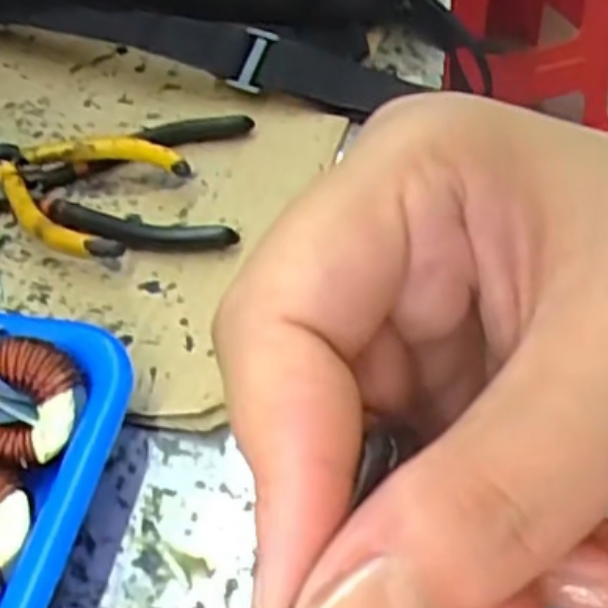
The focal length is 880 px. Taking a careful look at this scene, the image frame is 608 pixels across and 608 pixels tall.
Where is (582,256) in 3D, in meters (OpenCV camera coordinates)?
(0.040, -0.007, 0.127)

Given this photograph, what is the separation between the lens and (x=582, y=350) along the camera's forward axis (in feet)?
0.392

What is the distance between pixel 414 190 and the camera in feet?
0.418

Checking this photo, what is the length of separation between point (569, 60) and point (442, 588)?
1.416m

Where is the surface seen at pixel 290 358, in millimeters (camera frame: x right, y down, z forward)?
(-2, 7, 118)

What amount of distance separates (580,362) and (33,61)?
16.33 inches

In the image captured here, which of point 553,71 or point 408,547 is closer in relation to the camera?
point 408,547

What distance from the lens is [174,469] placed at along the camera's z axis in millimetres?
294

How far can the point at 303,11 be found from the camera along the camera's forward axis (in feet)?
1.481

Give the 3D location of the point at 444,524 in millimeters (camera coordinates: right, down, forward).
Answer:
(17, 27, 110)

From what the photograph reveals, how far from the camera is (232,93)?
0.423 meters

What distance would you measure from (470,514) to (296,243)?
0.140ft

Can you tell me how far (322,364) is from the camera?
120mm

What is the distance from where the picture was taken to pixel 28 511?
0.266 m

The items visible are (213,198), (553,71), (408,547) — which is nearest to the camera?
(408,547)

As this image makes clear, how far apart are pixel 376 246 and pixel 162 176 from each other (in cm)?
27.8

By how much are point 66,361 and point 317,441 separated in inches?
7.58

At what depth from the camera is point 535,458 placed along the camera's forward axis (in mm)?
112

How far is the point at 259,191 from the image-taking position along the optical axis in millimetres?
373

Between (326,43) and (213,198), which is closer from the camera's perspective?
(213,198)

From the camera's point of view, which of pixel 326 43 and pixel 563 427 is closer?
pixel 563 427

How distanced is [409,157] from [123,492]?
0.195 metres

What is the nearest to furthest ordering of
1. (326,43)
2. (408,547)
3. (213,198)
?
(408,547)
(213,198)
(326,43)
